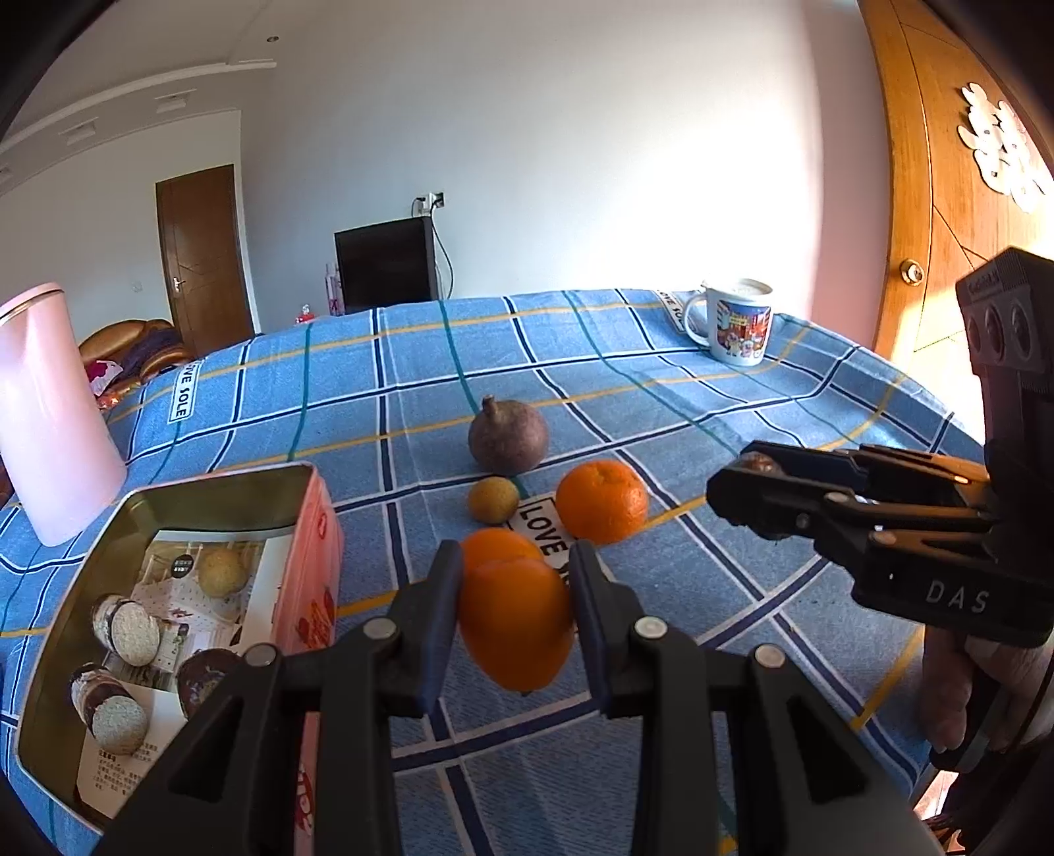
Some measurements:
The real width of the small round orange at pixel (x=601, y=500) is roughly 4.5 cm.
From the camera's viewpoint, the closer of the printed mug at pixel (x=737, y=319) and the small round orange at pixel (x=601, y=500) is the small round orange.
